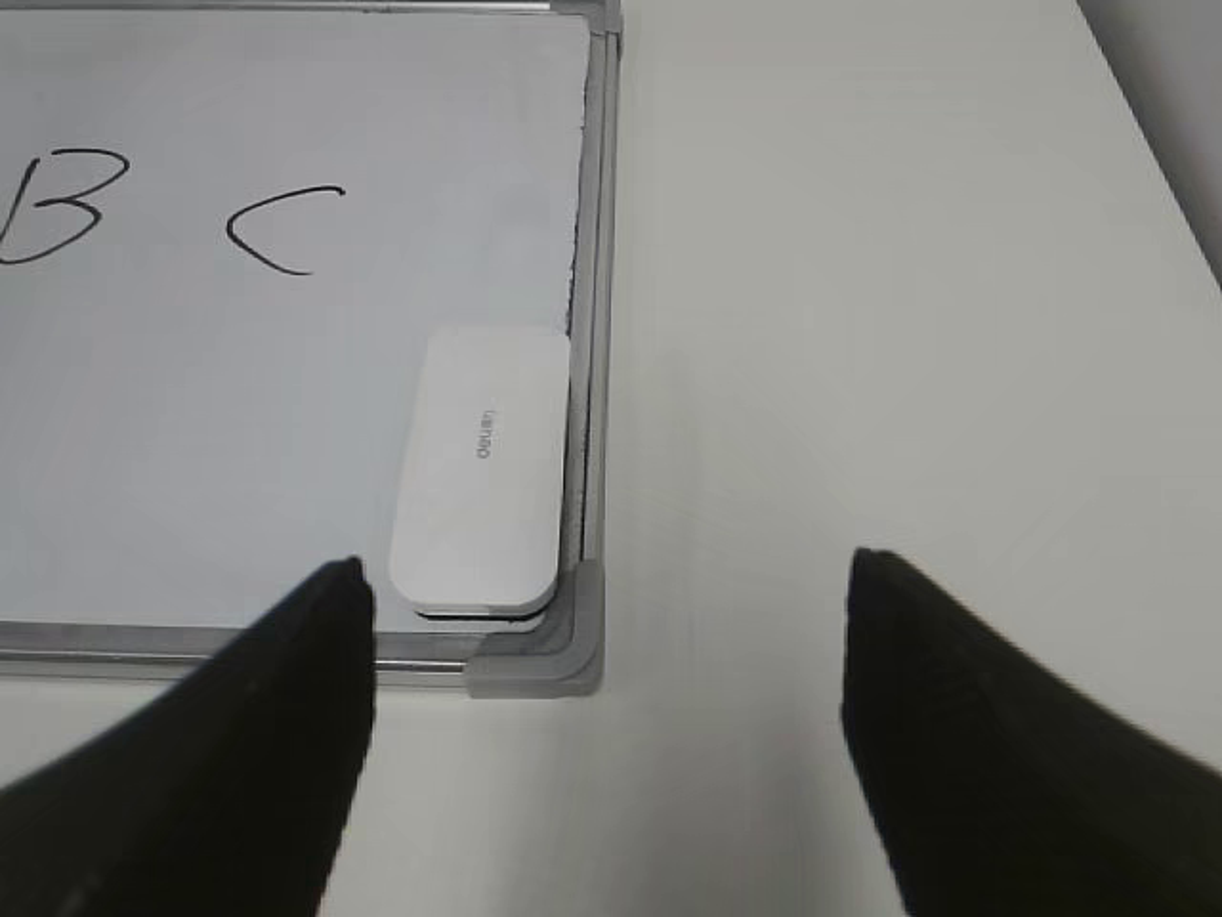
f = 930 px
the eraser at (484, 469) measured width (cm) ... 6.1
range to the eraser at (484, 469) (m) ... 0.354
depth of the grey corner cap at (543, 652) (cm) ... 32.9
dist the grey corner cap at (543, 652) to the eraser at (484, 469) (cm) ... 7.2
